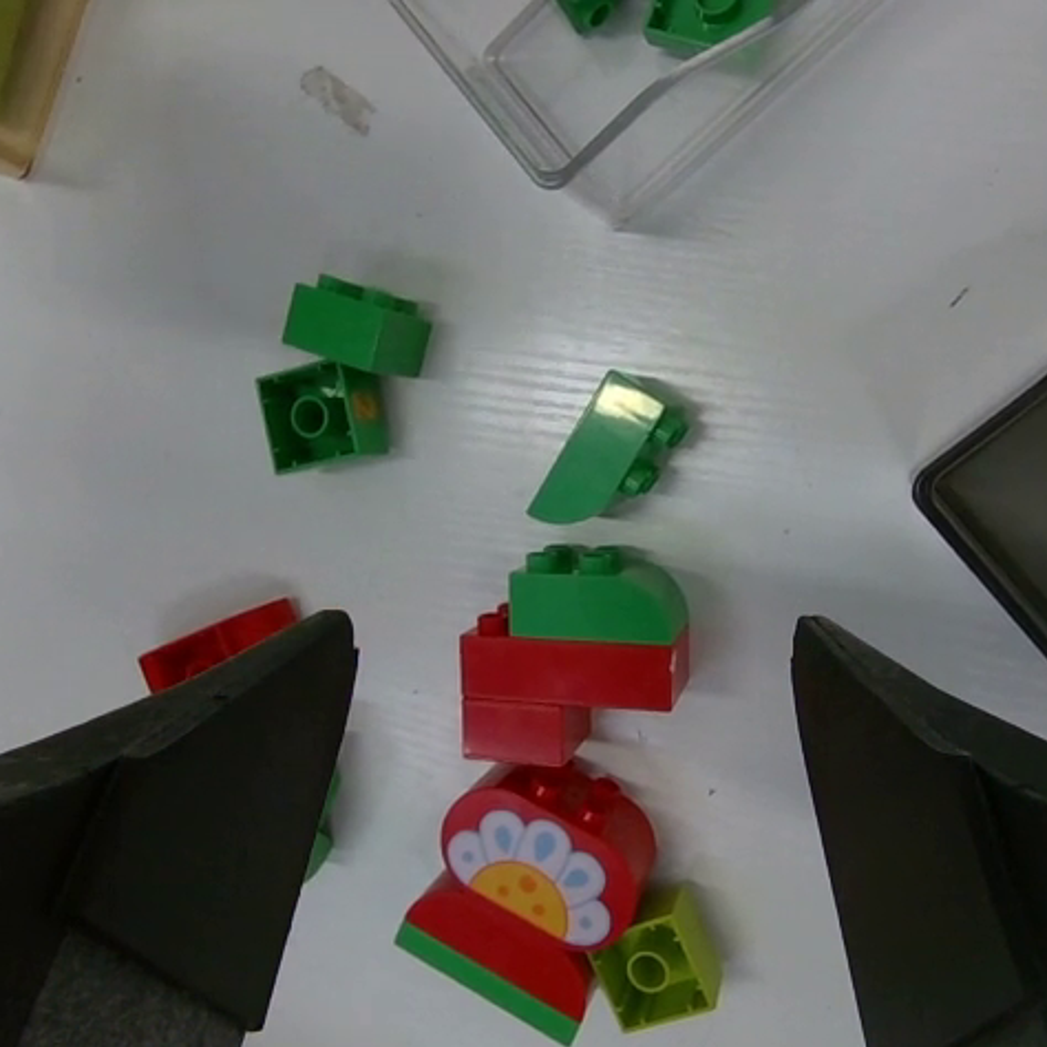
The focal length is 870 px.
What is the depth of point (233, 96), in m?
0.291
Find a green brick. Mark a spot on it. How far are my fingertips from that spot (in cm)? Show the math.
Where the fingertips would meet: at (568, 635), depth ~ 14.9 cm
Green brick: at (659, 973), depth ~ 26.5 cm
Forward = object depth - fingertip depth = 26.5 - 14.9 = 11.6 cm
Right of the fingertips ~ 2.3 cm
Down from the fingertips ~ 11.9 cm
Total distance = sqrt(forward**2 + right**2 + down**2) = sqrt(11.6**2 + 2.3**2 + 11.9**2) = 16.8 cm
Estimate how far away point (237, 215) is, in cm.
29.5
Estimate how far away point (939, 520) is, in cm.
24.5
